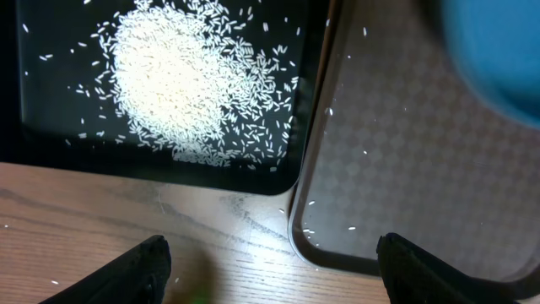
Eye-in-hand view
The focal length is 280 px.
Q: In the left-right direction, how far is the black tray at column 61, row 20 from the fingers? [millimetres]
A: left 181
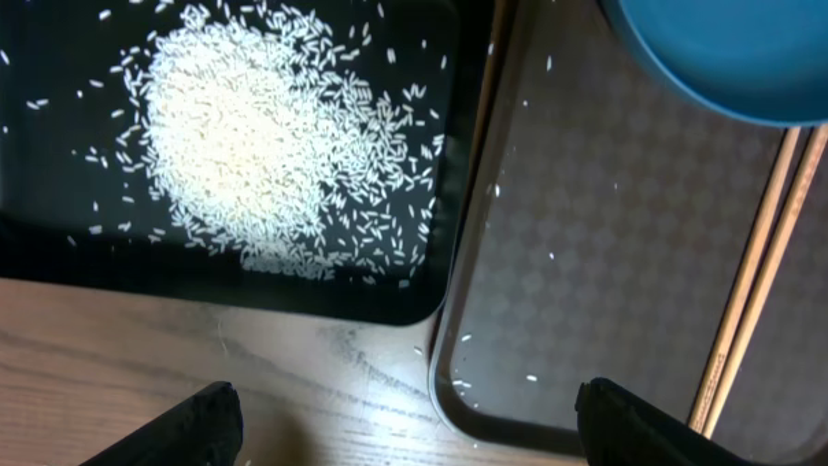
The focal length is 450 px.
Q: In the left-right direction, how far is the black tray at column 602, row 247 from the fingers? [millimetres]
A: right 119
